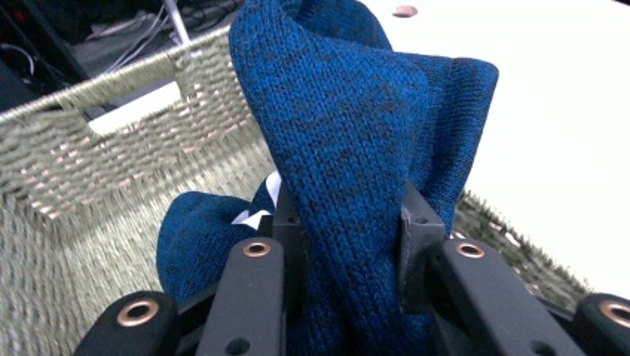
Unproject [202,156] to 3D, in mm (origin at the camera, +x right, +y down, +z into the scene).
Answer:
(-122, -24, 351)

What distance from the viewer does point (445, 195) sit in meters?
0.108

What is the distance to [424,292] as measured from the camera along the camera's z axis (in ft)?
0.256

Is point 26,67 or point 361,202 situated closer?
point 361,202

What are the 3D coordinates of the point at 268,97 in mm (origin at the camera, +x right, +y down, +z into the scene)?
(-12, -21, 83)

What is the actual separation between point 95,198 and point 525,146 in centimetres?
45.0

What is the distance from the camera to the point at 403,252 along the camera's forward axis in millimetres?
79

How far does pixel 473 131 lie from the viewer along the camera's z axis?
106mm

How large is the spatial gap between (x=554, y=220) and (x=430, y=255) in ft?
0.956

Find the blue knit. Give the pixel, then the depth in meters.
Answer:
[357, 149], 0.080 meters

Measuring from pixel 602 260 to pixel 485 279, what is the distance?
0.994ft

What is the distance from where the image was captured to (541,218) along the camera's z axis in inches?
11.64

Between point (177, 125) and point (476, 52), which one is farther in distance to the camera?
point (476, 52)

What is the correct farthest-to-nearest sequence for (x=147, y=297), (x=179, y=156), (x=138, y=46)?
1. (x=138, y=46)
2. (x=179, y=156)
3. (x=147, y=297)

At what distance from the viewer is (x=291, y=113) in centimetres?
8.2

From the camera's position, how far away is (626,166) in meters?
0.324

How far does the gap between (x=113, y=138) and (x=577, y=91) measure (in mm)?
515

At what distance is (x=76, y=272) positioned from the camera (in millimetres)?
283
